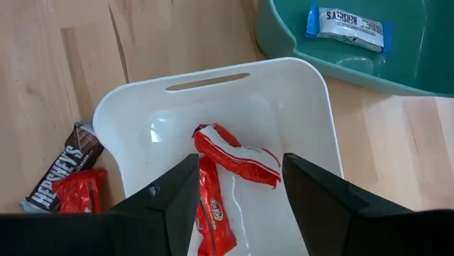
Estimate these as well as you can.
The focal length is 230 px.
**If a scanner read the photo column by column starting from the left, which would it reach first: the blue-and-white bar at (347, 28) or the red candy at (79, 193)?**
the red candy

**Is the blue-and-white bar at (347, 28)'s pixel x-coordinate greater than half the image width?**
yes

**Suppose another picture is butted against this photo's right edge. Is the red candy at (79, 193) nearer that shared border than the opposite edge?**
no

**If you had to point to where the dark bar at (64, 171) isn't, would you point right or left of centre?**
right

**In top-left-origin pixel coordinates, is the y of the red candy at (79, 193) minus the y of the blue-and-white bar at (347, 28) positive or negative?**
positive

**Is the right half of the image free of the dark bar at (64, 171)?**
yes

